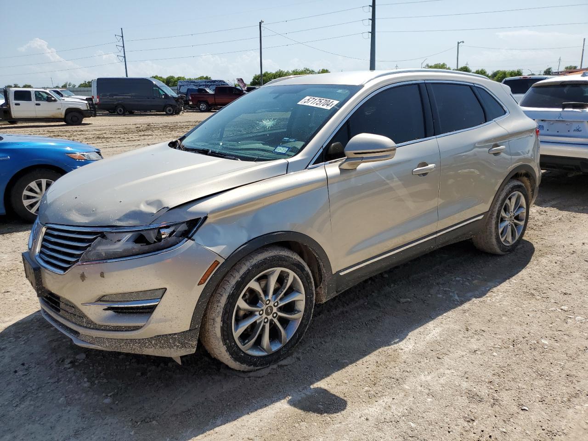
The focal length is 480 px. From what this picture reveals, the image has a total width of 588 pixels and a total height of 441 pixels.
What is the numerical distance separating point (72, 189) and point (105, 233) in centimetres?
70

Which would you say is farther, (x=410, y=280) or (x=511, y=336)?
(x=410, y=280)

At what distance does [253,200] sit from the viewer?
278cm

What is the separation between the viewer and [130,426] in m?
2.55

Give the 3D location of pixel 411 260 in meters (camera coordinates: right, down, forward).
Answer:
(1.17, 0.40, 4.78)

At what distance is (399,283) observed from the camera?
14.1ft

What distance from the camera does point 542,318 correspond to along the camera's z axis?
12.0 ft

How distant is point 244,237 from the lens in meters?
2.71

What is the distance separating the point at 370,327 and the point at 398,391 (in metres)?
0.75

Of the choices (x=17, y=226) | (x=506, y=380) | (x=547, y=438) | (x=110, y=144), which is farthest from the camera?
(x=110, y=144)

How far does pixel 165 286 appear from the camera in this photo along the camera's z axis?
252cm

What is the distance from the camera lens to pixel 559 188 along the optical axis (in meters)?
7.86

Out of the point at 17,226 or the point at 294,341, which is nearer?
the point at 294,341

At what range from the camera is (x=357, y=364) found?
3.11m

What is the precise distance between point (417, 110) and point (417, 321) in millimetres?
1670

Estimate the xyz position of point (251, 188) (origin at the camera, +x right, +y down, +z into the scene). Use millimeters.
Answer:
(-251, -191, 2832)

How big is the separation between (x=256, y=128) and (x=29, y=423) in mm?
2405

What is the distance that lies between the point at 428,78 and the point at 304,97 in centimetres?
114

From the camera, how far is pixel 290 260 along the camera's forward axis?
9.68ft

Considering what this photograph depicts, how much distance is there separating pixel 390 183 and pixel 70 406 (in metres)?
2.49

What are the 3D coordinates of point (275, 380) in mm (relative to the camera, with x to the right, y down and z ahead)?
(-114, 985, 2947)

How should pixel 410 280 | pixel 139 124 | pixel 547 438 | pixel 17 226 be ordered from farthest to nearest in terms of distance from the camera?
pixel 139 124 → pixel 17 226 → pixel 410 280 → pixel 547 438

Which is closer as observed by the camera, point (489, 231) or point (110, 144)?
point (489, 231)
